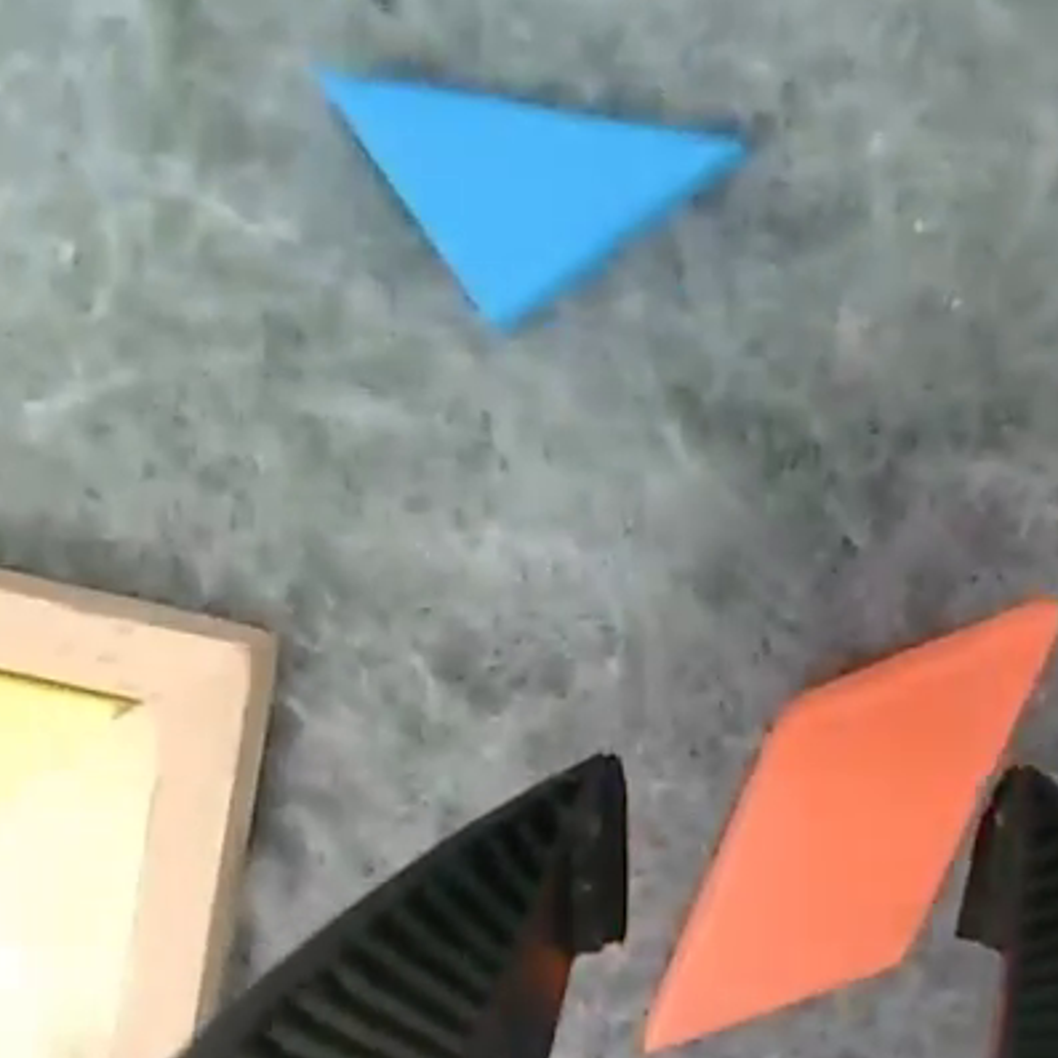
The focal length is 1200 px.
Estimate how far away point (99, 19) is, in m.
0.138
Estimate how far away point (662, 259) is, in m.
0.142
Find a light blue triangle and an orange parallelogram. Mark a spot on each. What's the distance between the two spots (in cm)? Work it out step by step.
Light blue triangle: pixel (521, 174), depth ≈ 13.3 cm
Orange parallelogram: pixel (856, 808), depth ≈ 14.5 cm
Difference in the image plane ≈ 8.2 cm
Depth difference = 14.5 − 13.3 = 1.2 cm
Straight-line distance = √(difference in the image plane² + depth difference²) = √(8.2² + 1.2²) = 8.3 cm
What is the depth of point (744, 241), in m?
0.141
